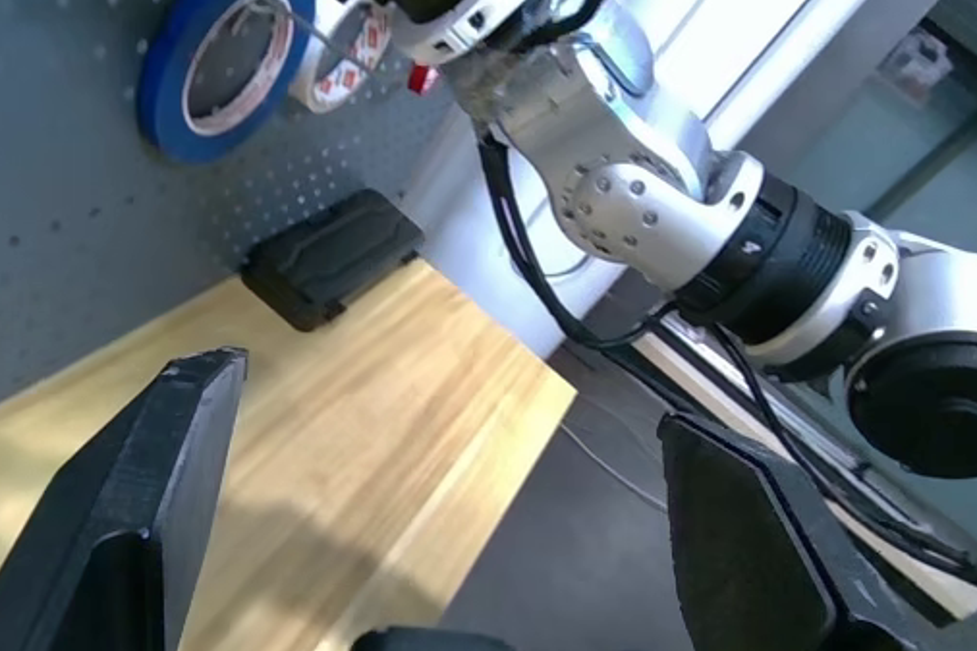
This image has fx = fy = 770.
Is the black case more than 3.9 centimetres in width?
yes

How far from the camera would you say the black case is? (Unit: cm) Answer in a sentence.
That's 64.2 centimetres.

